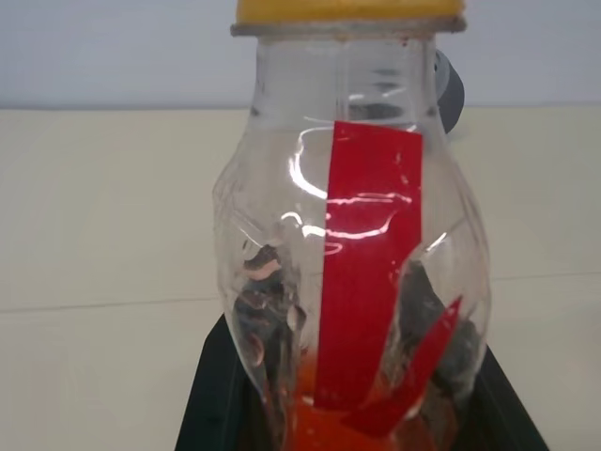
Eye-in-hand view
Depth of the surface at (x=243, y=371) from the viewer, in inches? Depth: 2.5 in.
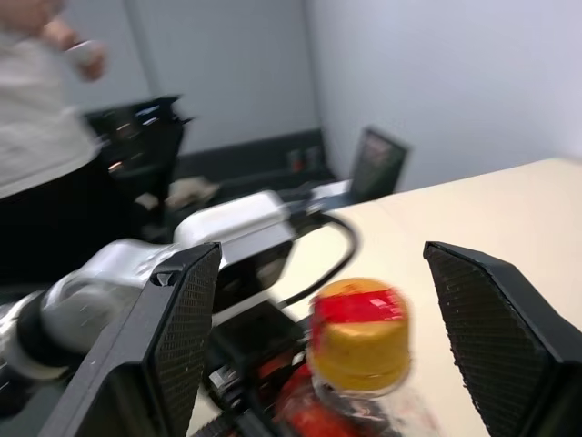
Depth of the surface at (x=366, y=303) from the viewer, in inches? Depth: 5.1 in.
